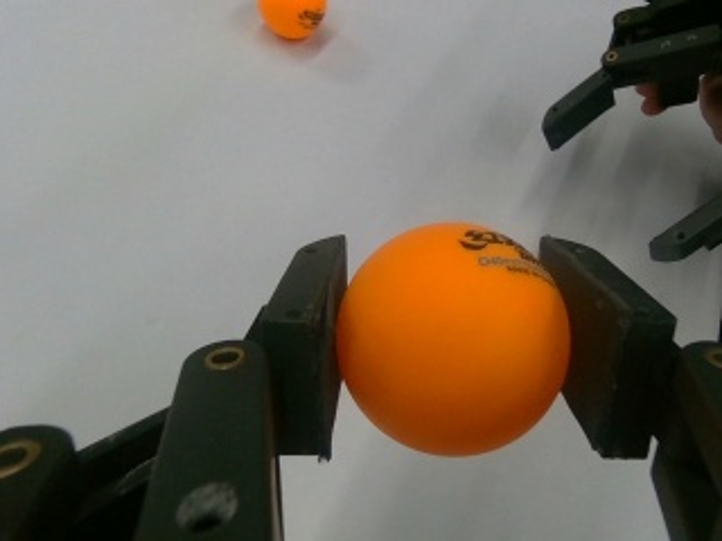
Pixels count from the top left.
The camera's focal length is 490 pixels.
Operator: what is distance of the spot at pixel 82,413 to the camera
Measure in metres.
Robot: 0.194 m
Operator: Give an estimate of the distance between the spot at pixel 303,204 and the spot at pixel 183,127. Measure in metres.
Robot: 0.077 m
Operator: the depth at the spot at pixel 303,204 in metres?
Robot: 0.250 m
